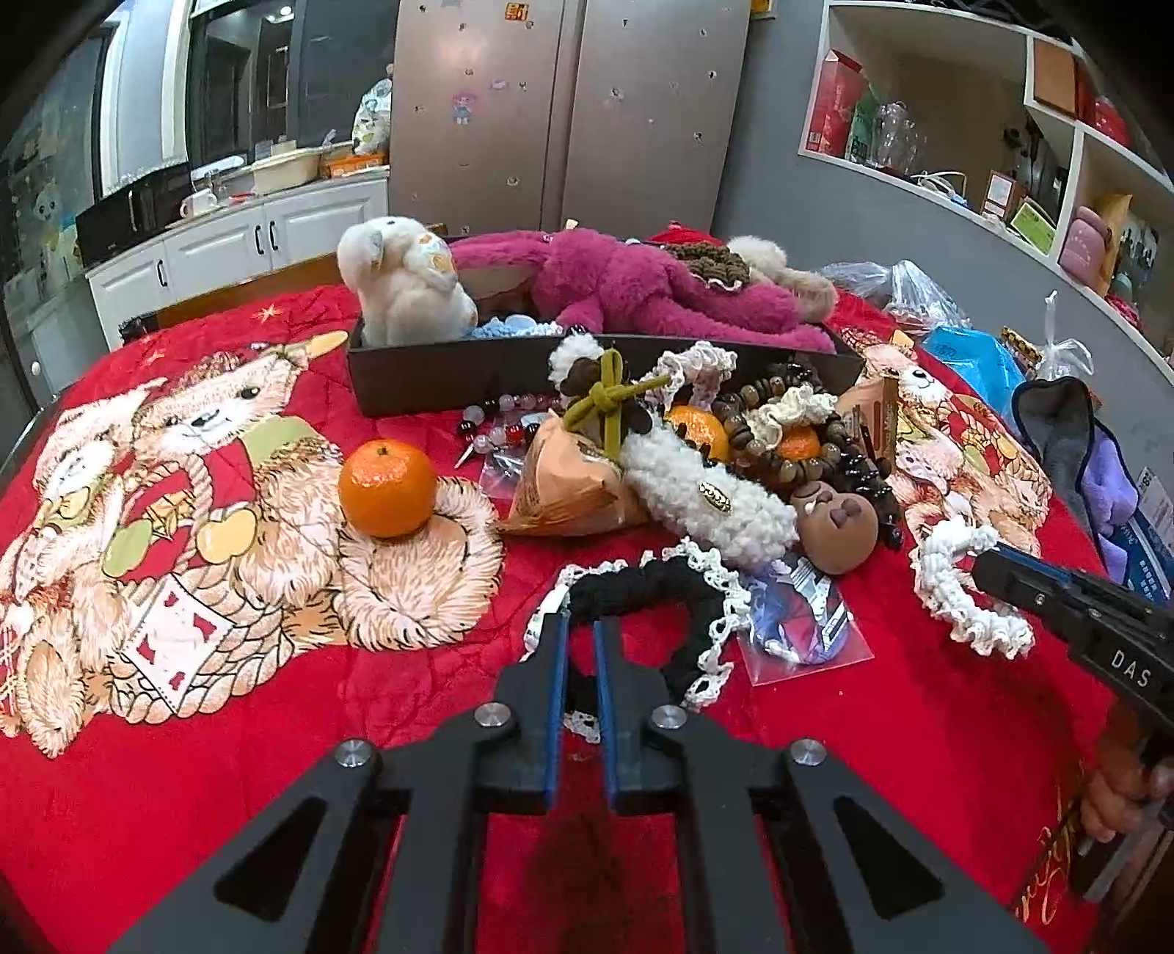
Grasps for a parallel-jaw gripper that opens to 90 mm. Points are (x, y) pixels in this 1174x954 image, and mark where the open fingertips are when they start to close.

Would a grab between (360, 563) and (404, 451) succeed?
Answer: Yes

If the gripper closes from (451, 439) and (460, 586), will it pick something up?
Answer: No

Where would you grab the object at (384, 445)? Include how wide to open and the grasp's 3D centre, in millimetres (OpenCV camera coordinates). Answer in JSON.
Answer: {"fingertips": [[319, 485], [477, 474]], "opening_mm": 69, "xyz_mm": [-74, -11, 173]}

